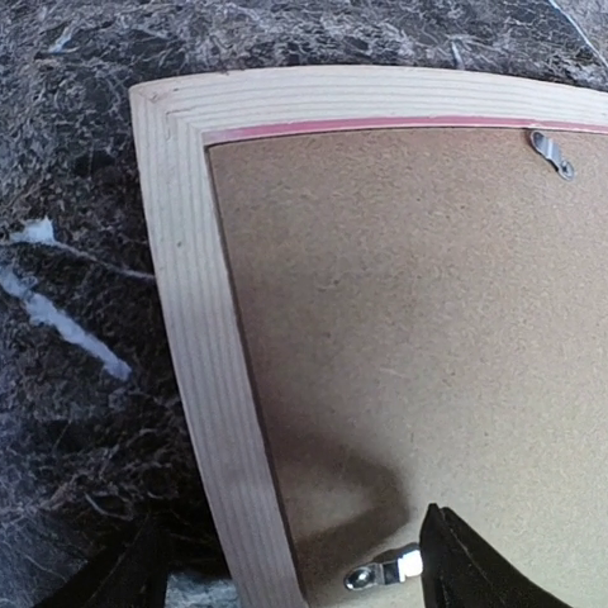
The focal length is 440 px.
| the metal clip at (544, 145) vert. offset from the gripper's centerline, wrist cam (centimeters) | 8.7 up |
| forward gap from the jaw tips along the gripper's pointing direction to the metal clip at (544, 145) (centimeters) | 6.7 |
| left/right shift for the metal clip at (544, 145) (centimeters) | 8.2 to the right |
